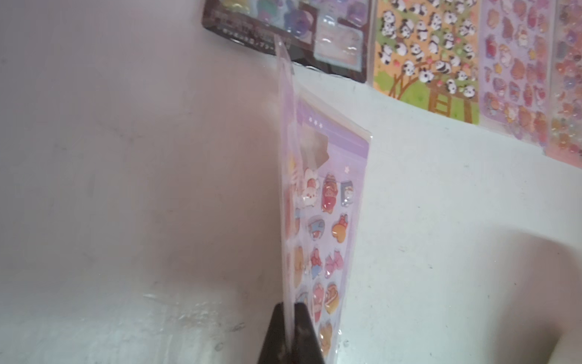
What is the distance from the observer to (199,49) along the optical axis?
121 mm

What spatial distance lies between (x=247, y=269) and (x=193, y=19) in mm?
120

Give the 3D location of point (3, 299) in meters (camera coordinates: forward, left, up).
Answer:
(0.095, 0.112, -0.043)

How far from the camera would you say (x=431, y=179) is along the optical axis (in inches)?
7.04

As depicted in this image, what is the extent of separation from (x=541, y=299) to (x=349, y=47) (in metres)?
0.27

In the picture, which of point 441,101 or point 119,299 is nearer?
point 119,299

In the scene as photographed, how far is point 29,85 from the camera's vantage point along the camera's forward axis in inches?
3.81

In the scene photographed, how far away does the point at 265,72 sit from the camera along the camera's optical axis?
0.13 meters

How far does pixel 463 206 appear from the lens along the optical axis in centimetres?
19.1

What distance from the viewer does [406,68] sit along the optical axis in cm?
16.7

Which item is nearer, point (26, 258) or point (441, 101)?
point (26, 258)

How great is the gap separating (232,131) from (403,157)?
0.11 metres

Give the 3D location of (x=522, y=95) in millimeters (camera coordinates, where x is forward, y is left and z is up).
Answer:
(219, -200, 70)

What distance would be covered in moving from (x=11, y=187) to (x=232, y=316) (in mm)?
106

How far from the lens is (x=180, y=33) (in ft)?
0.39

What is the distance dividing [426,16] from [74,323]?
26.0 cm

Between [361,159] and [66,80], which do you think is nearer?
[66,80]

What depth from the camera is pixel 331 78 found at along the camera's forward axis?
148mm

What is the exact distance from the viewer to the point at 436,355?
0.18m

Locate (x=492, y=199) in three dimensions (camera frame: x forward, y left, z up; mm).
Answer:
(205, -163, -13)

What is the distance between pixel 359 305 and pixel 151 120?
0.15 meters

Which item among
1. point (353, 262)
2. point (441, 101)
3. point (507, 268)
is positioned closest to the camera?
point (353, 262)

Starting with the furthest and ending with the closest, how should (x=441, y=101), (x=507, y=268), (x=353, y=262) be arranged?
(x=507, y=268) → (x=441, y=101) → (x=353, y=262)
